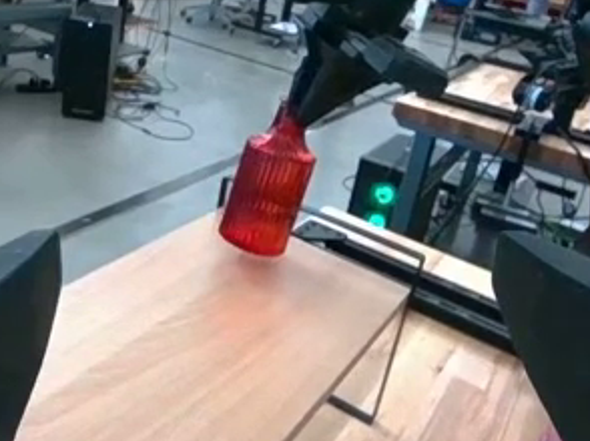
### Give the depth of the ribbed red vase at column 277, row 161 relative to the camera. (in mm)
522mm.

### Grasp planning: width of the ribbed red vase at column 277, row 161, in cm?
5.8cm.

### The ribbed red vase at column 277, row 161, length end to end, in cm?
12.0cm.

